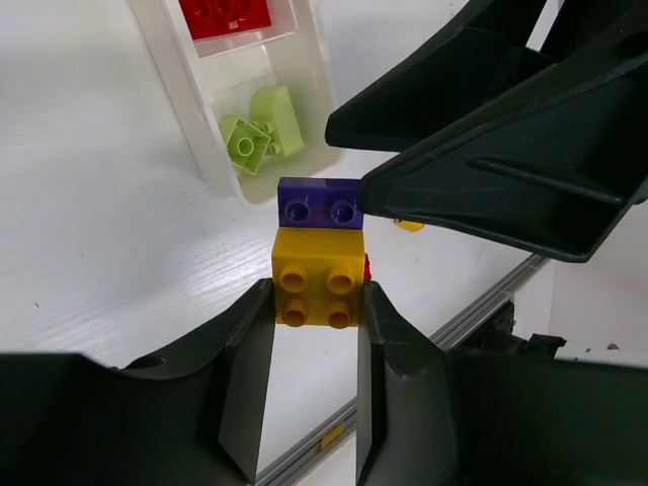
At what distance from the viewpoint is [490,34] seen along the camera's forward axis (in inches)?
6.14

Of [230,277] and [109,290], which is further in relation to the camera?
[230,277]

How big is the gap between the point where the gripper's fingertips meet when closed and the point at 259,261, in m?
0.197

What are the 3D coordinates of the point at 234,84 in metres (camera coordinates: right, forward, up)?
(-0.065, 0.289, 0.118)

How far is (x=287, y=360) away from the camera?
384 millimetres

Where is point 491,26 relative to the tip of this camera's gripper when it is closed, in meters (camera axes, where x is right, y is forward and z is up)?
(0.072, 0.006, 0.103)

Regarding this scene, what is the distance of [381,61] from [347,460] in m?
0.396

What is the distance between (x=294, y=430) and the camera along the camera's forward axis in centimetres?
41.5

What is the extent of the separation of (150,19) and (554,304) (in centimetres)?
90.6

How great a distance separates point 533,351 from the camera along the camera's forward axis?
59.2cm

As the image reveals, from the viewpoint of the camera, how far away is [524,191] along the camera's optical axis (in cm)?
12.9

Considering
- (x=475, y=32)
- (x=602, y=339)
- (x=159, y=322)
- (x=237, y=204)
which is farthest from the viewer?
(x=602, y=339)

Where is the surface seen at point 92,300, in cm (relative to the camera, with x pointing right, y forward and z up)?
(-15.2, 25.9, -3.5)

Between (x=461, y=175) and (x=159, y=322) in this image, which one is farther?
(x=159, y=322)

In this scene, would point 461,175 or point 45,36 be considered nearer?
point 461,175

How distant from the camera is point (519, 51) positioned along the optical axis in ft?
0.535

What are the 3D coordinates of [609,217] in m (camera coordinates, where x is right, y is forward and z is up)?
(0.090, 0.124, 0.009)

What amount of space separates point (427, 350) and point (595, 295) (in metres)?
0.882

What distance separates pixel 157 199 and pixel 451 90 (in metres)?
0.202

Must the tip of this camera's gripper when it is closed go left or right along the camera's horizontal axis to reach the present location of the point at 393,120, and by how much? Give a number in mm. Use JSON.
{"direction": "right", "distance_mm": 36}

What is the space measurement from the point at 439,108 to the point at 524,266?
0.669 meters

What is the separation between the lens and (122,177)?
255mm

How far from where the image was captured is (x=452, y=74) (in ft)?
0.535

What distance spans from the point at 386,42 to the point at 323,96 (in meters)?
0.143

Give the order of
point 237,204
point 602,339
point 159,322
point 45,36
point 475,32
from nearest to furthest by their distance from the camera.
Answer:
point 475,32
point 45,36
point 159,322
point 237,204
point 602,339

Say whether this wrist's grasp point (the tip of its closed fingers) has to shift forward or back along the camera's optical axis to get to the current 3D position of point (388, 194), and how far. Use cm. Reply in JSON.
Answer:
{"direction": "back", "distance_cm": 2.8}

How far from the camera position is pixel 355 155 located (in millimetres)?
390
